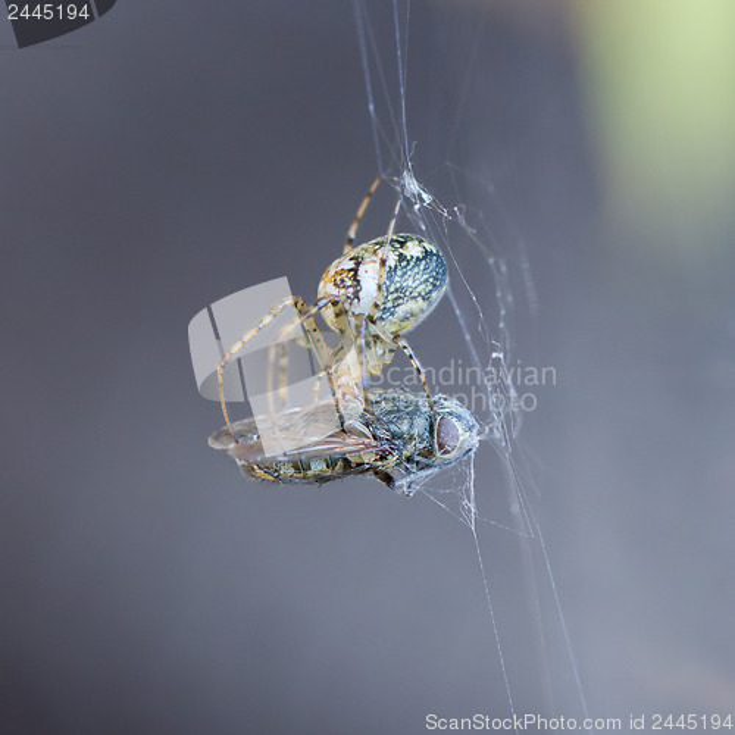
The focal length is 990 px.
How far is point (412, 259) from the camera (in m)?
0.036
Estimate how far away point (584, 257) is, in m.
0.044
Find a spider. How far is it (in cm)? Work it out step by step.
Pixel: (362, 309)
Opposite edges: (230, 432), (429, 244)
Size in pixels = √((429 − 230)² + (432 − 244)²) = 274 px
Physical size ≈ 1.0 cm
Depth = focal length × physical size / size in pixels = 990 × 1.0 / 274 = 3.6 cm
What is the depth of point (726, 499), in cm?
4.3
